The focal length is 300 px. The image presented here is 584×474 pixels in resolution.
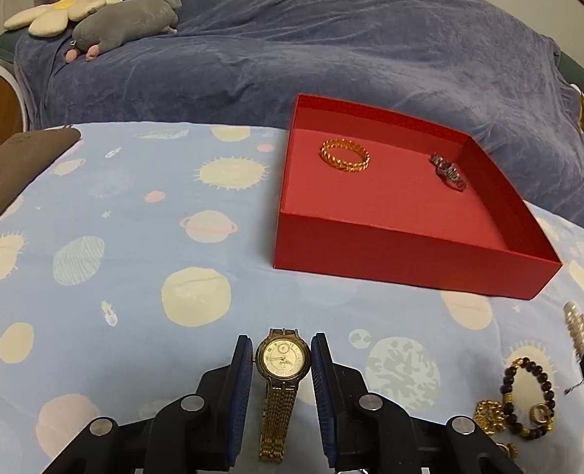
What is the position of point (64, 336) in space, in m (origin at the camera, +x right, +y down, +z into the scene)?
(-0.142, 0.058, 0.144)

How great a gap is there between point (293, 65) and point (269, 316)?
0.716 m

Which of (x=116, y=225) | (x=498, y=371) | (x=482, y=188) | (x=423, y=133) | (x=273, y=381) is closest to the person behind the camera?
(x=273, y=381)

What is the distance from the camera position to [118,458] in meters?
0.052

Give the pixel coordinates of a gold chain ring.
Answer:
[344,156]

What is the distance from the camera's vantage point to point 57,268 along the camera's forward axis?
7.05 inches

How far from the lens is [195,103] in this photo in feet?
2.405

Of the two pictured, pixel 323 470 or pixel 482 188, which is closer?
pixel 323 470

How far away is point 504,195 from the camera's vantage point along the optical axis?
0.277 metres

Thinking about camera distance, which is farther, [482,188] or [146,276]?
[482,188]

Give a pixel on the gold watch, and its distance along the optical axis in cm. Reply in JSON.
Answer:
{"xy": [283, 358], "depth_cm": 11.0}

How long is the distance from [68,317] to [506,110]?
1183 mm

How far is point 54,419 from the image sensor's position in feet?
0.350

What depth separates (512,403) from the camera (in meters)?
0.147

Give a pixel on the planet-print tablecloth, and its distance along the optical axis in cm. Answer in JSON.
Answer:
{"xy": [85, 284], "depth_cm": 17.4}

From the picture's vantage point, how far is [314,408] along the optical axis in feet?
0.463

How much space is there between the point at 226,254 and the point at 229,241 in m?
0.013

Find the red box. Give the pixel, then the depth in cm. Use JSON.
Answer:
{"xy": [411, 254], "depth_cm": 18.8}

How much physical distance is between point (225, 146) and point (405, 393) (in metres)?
0.292

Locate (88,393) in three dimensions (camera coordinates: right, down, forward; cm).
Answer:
(-11.2, 8.3, 12.4)

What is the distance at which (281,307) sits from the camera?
0.185 metres
